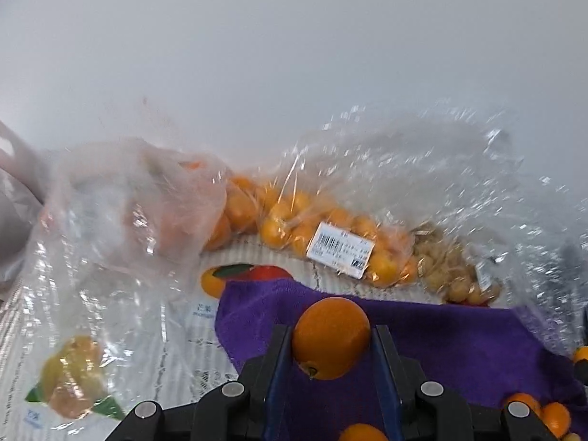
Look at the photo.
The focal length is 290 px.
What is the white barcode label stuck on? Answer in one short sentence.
The label is on a clear plastic bag of small orange fruit.
Measure the width of the orange at (332, 344) from the image. (Unit: meters) Leave out the unit.
0.034
ok so the orange at (332, 344) and the purple towel at (451, 343), which one is further away from the camera in this shot
purple towel
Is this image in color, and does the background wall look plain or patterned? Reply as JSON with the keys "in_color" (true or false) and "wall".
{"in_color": true, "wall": "plain"}
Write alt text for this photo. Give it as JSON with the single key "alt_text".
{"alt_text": "A dark gripper holds an orange fruit above a purple cloth, with clear plastic bags of fruit lined up behind it against a pale wall."}
